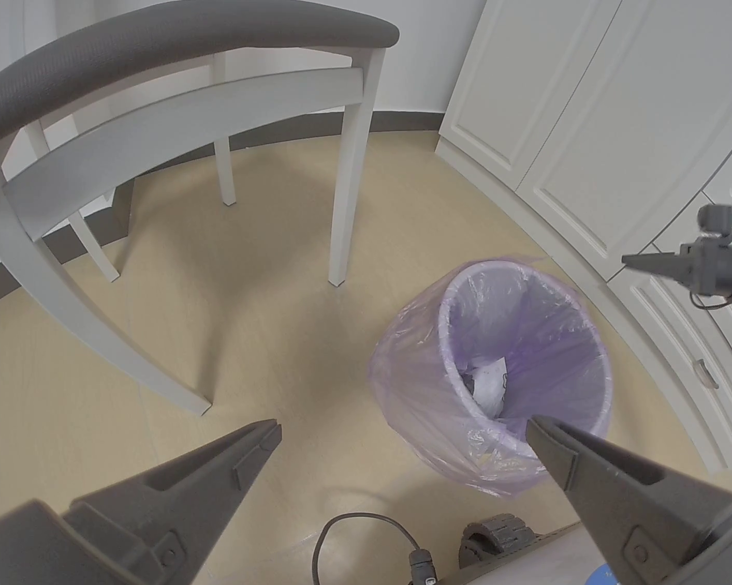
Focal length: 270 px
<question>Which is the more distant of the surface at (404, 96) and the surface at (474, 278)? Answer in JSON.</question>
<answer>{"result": "surface at (404, 96)"}</answer>
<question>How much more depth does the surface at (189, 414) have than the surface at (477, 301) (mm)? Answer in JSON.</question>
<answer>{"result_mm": 57}</answer>
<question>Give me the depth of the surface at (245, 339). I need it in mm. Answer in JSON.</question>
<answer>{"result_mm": 442}</answer>
